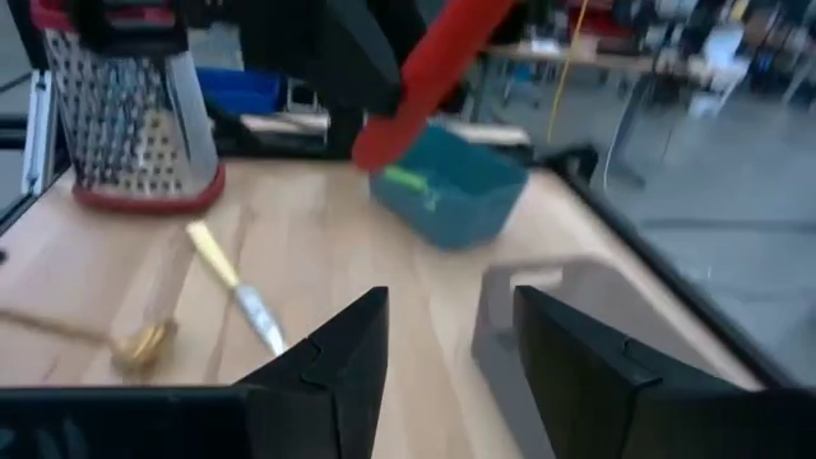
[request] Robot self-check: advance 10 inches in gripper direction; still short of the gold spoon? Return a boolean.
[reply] false
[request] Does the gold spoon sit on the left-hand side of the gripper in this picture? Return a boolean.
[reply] true
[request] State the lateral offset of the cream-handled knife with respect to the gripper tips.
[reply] left: 6.5 inches
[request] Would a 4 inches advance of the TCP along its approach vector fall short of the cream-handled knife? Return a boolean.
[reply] true
